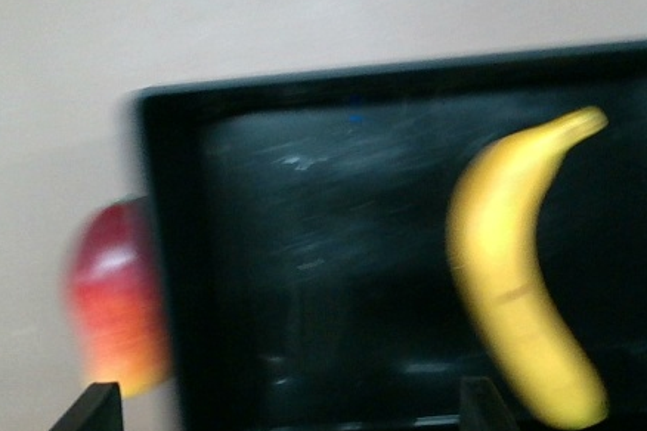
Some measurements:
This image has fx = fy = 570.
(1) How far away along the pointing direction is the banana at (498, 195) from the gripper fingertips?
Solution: 0.157 m
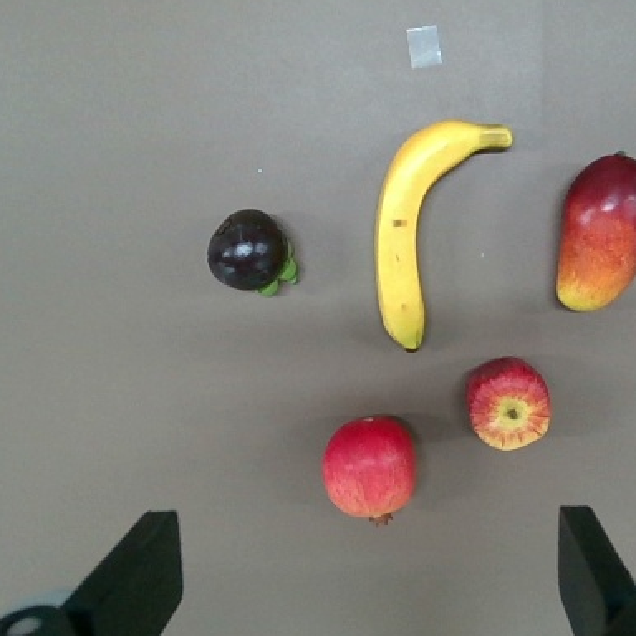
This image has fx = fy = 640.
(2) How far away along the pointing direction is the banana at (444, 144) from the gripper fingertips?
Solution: 0.327 m
